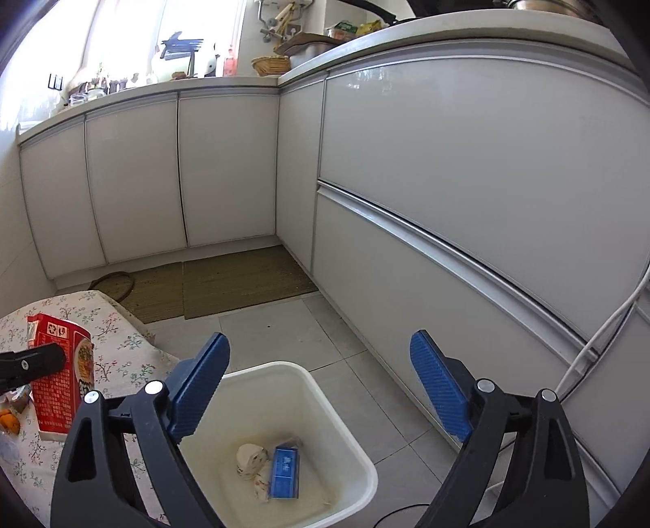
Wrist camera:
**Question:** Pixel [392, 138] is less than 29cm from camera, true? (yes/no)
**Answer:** No.

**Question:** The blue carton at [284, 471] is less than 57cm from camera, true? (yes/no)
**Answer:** Yes.

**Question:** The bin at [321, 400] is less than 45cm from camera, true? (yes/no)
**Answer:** Yes.

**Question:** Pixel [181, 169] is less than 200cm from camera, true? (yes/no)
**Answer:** Yes.

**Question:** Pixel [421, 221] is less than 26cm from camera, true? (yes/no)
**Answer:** No.

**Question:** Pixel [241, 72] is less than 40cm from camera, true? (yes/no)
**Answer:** No.

